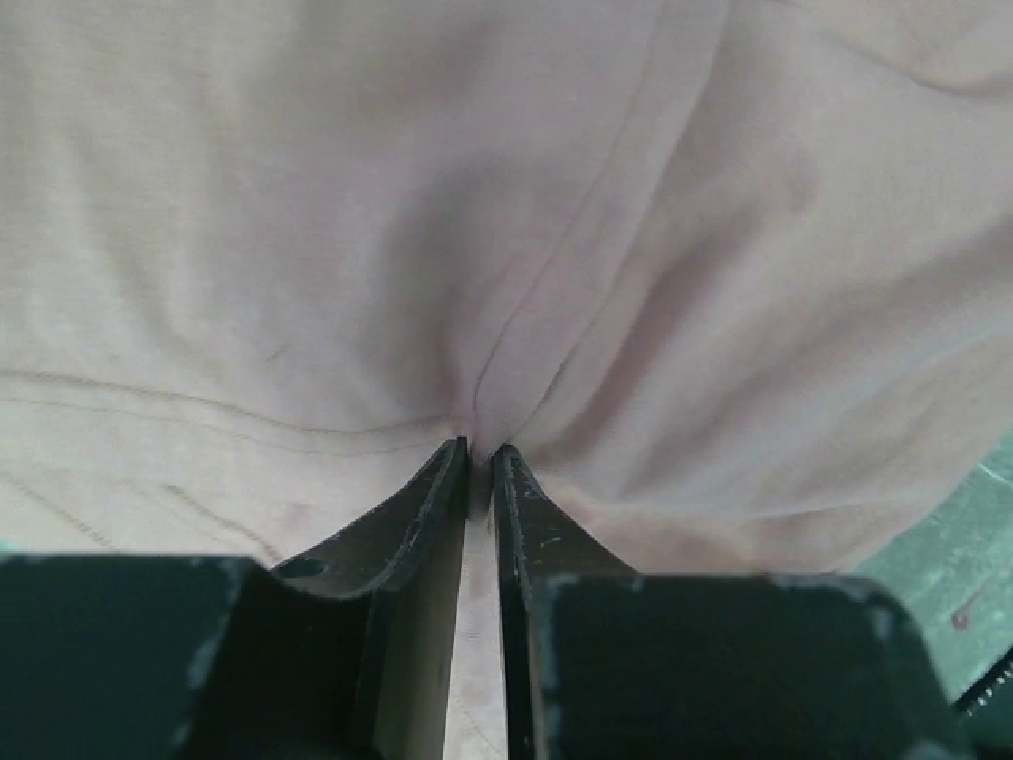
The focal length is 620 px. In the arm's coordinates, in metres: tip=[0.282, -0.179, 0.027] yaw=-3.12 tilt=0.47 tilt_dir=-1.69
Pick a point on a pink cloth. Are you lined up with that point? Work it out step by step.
Pink cloth: pixel (676, 246)
Where the gripper would land: (478, 430)
Offset right in the picture ≈ 0.048 m
Offset up in the picture ≈ 0.047 m
Picture right, in the arm's axes = (cos(yaw), sin(yaw)) = (cos(-3.12), sin(-3.12)) = (-1.000, -0.022)
Picture up, in the arm's axes = (-sin(yaw), cos(yaw)) = (0.022, -1.000)
Move = offset right · picture right + offset up · picture up = 0.048 · (-1.000, -0.022) + 0.047 · (0.022, -1.000) = (-0.047, -0.048) m
Target = tip + move = (0.282, -0.179) + (-0.047, -0.048) = (0.235, -0.227) m
Distance to move = √((-0.047)² + (-0.048)²) = 0.067 m
Lined up (within 0.02 m)? 0.067 ≥ 0.02, so no
